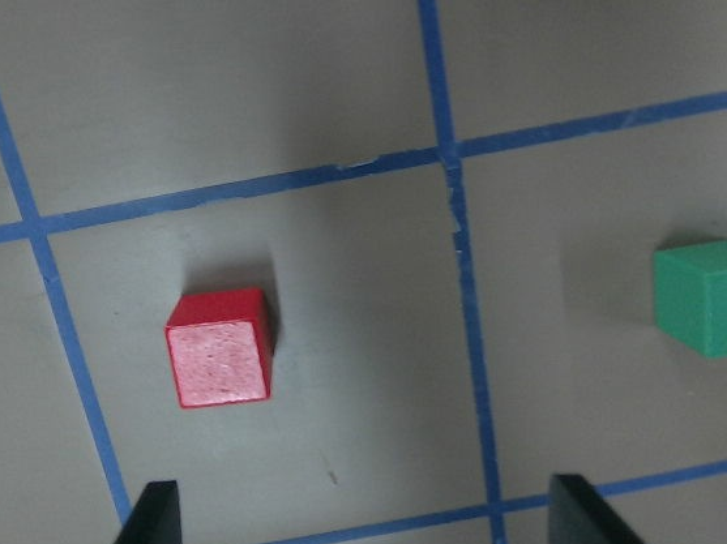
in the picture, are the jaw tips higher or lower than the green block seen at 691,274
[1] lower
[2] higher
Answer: [1] lower
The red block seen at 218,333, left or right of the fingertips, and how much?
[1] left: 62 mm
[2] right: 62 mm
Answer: [1] left: 62 mm
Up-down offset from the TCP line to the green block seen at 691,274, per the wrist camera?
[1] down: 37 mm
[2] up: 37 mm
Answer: [2] up: 37 mm
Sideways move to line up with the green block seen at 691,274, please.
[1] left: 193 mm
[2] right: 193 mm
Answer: [2] right: 193 mm
